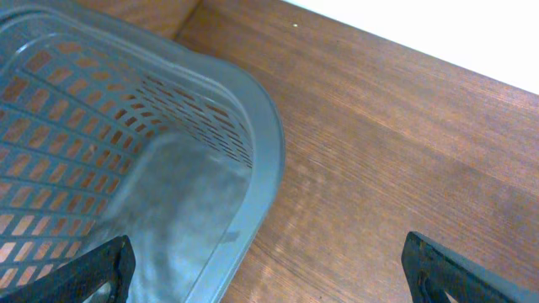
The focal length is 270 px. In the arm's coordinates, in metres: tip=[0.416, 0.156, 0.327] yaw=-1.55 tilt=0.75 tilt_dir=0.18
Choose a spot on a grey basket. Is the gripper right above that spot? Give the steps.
Grey basket: at (107, 89)
Going straight down, the gripper lands at: (304, 236)
Error right in the image ≈ -0.240 m
Error up in the image ≈ 0.180 m
Image right, in the arm's axes = (cos(yaw), sin(yaw)) = (cos(-1.55), sin(-1.55)) = (0.021, -1.000)
Image up, in the arm's axes = (-sin(yaw), cos(yaw)) = (1.000, 0.021)
Move = error right × image right + error up × image up = -0.240 × (0.021, -1.000) + 0.180 × (1.000, 0.021) = (0.175, 0.244) m
Target = tip + move = (0.416, 0.156) + (0.175, 0.244) = (0.591, 0.400) m
Distance to move = √(0.175² + 0.244²) = 0.300 m
Lined up (within 0.02 m)? 0.300 ≥ 0.02, so no
